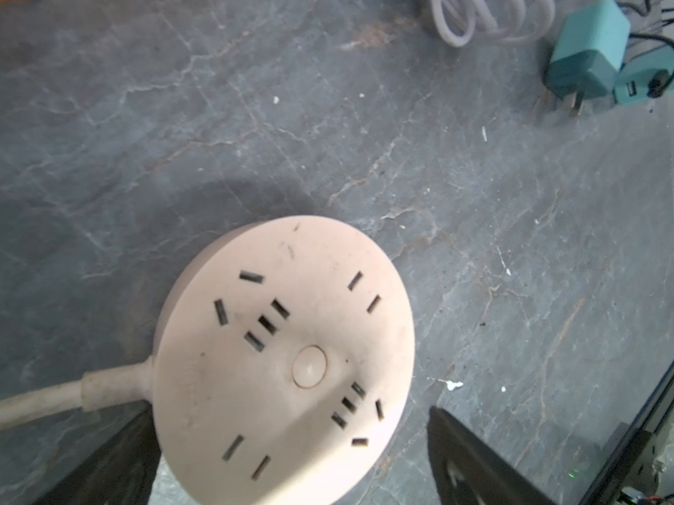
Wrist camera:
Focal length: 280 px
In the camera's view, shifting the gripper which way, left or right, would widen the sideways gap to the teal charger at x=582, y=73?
left
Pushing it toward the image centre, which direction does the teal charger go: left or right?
left
